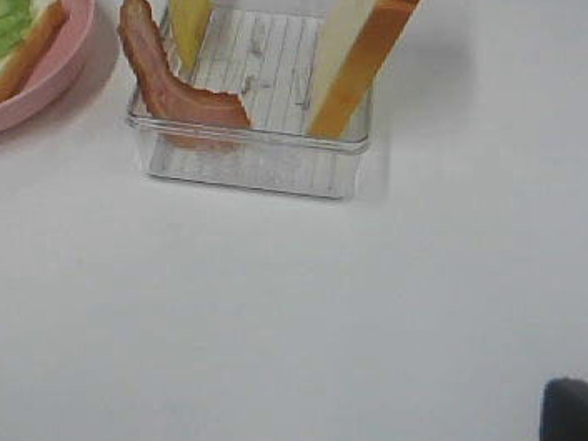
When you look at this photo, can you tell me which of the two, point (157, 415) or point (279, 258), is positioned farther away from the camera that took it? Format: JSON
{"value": "point (279, 258)"}
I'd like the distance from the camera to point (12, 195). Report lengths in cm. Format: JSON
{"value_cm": 46.5}
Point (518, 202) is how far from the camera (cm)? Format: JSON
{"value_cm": 48.3}
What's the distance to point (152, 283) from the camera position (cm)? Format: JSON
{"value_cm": 43.0}
